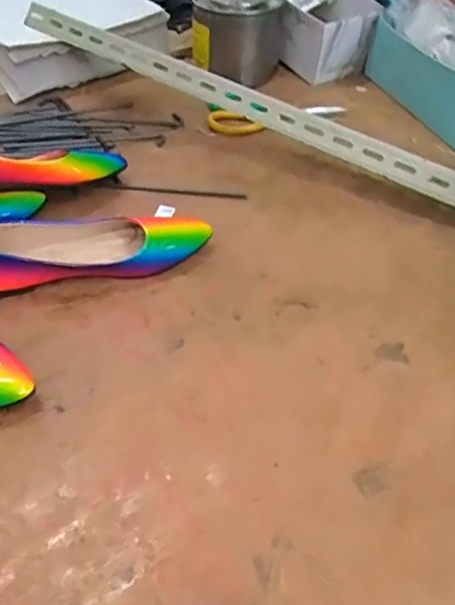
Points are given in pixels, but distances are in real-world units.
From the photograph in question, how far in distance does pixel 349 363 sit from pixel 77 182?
15.03 inches

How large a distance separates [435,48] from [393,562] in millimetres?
684

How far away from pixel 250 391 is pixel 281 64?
61.8 centimetres

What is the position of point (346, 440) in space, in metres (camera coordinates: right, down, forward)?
(0.094, 0.111, 0.442)

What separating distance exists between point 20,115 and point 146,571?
67.2cm

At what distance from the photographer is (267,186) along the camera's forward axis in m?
0.696

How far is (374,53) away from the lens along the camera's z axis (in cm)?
88.6

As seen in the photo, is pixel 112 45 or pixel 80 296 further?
pixel 112 45

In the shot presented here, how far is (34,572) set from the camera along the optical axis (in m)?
0.366

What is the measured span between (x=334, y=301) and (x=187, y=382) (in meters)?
0.170

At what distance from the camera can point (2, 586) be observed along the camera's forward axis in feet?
1.176

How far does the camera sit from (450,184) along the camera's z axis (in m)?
0.620

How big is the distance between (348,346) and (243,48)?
538 mm

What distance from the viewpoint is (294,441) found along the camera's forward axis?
0.442 meters

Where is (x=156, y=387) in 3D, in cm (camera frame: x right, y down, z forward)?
(-6.2, 7.5, 47.2)

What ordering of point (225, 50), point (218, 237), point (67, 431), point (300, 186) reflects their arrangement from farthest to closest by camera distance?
1. point (225, 50)
2. point (300, 186)
3. point (218, 237)
4. point (67, 431)

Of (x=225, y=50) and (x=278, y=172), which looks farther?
(x=225, y=50)

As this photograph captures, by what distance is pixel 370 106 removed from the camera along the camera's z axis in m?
0.830

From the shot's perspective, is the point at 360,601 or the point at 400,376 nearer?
the point at 360,601

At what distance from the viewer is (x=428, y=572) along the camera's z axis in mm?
376

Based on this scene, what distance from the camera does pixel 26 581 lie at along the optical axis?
36.2 centimetres

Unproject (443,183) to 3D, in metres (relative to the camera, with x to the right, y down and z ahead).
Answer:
(0.234, -0.129, 0.622)

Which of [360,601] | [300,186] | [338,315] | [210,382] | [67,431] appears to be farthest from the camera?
[300,186]
